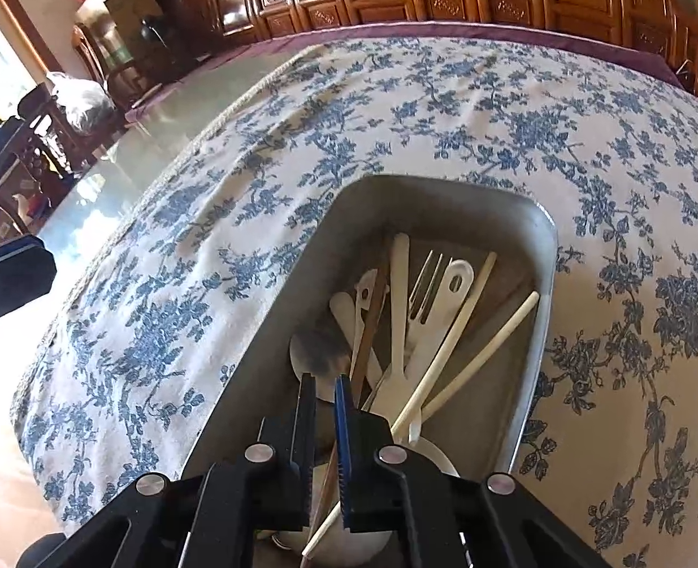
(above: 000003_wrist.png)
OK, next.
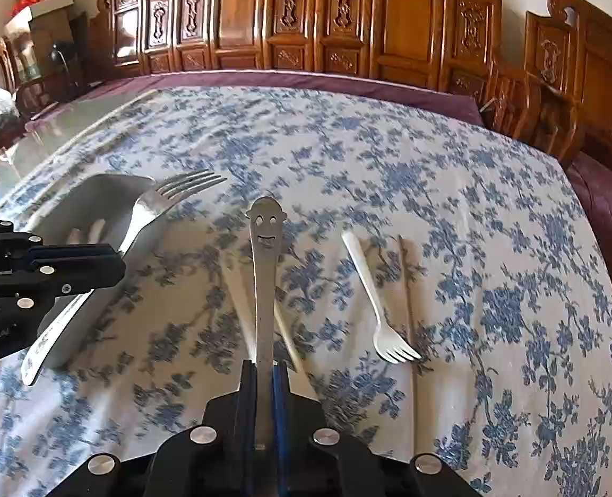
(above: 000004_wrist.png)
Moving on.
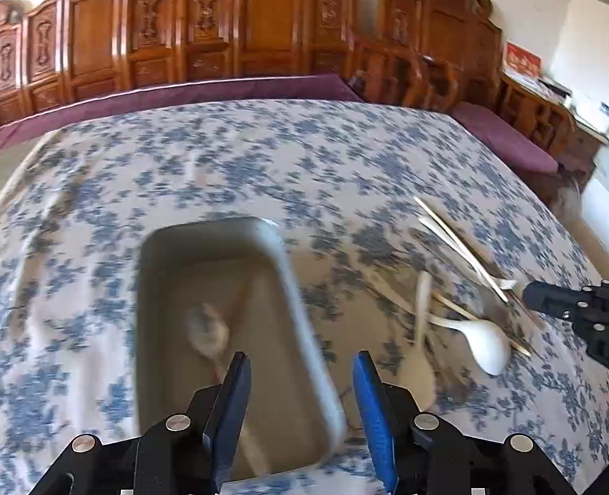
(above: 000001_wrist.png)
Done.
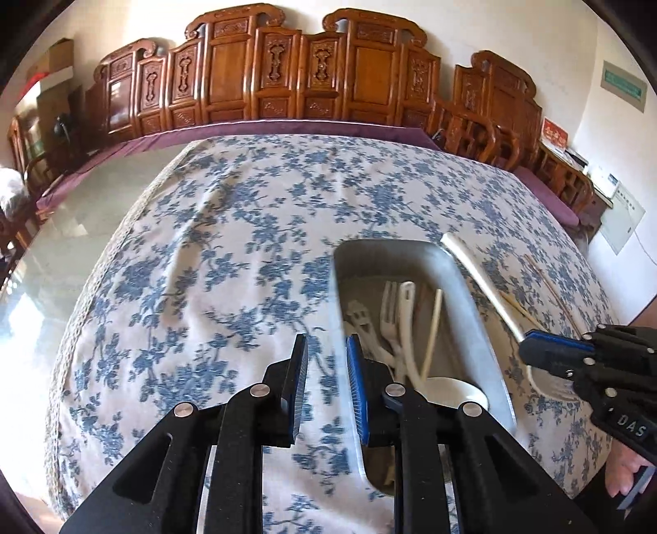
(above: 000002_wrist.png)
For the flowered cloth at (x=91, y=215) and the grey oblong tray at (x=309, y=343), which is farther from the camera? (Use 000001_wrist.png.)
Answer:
flowered cloth
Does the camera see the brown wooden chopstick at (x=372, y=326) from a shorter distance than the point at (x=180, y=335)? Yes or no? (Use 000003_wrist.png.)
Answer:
Yes.
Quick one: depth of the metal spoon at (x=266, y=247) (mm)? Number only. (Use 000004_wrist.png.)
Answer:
155
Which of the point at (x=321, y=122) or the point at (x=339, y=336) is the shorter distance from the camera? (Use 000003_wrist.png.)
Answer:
point at (x=339, y=336)
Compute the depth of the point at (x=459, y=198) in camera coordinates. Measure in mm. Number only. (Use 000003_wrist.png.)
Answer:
188
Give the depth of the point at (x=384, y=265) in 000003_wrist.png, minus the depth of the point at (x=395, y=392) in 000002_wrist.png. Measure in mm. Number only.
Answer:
140
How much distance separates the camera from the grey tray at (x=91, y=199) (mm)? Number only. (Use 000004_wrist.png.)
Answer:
331
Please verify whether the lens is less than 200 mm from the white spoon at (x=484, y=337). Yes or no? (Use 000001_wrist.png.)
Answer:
No.
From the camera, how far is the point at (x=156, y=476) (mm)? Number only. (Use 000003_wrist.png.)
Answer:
62
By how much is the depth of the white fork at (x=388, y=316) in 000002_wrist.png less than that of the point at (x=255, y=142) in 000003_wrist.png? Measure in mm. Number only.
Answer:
140
